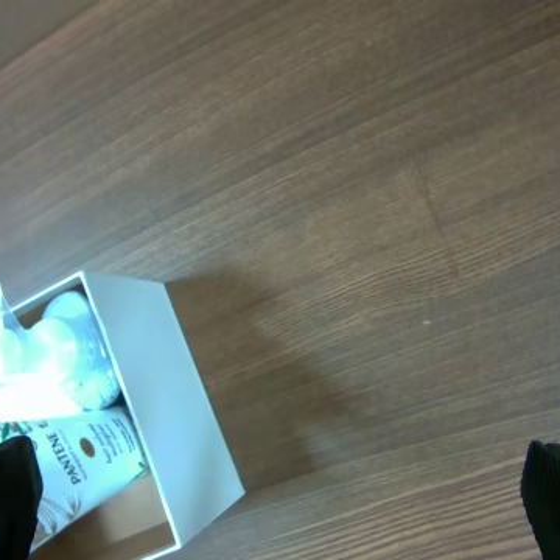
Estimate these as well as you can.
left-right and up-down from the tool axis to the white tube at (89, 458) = left by 131 millimeters and down by 166 millimeters
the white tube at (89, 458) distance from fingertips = 272 millimeters
